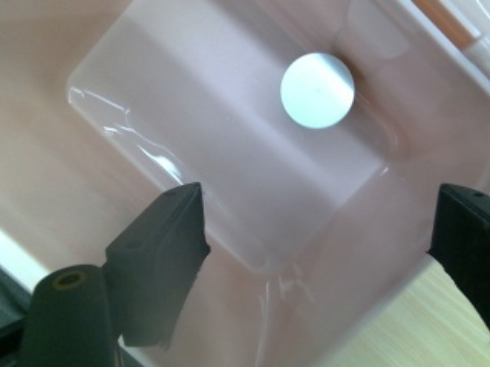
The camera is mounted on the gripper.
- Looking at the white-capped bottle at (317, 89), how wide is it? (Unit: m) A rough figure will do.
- I'd estimate 0.04 m.
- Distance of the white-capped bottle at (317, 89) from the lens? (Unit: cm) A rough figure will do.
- Roughly 18 cm from the viewpoint.
